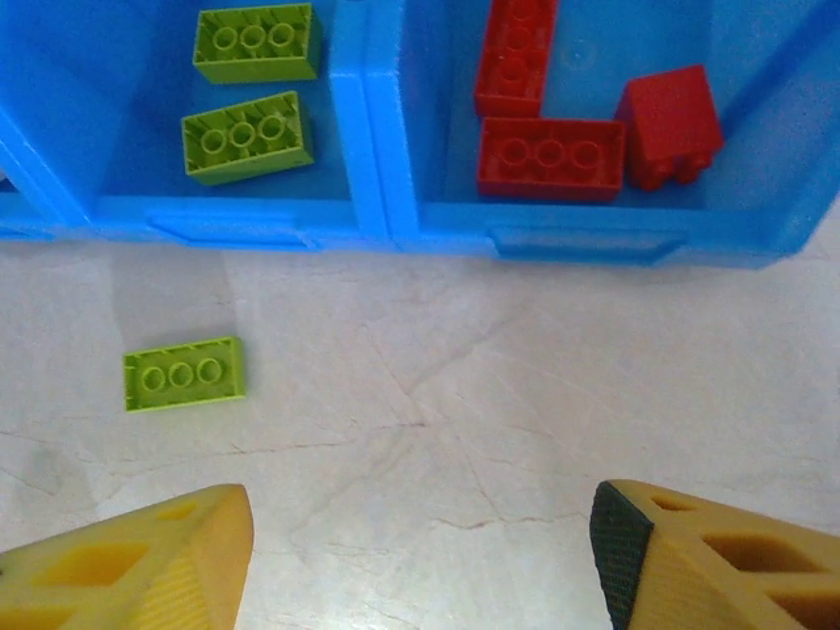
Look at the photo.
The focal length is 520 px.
Question: Would tapping the green brick at pixel (260,137) from the right move it closer to the middle of the image?
1: yes
2: no
Answer: 2

Question: If the photo were rotated 180 degrees, which side would the green brick at pixel (260,137) end up on, right or left?
1: left
2: right
Answer: 2

Question: If someone blew on the lime green lego at pixel (205,370) from the side facing the middle of the photo, which way would it drift in the image, right or left?
1: right
2: left
Answer: 2

